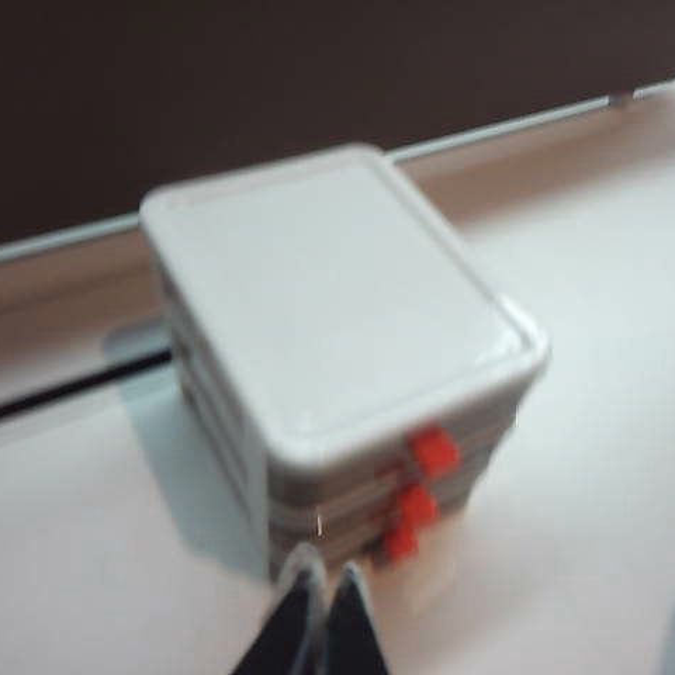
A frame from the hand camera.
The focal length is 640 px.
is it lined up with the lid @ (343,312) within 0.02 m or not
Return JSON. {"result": false}
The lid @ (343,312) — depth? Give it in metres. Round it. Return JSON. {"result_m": 0.27}
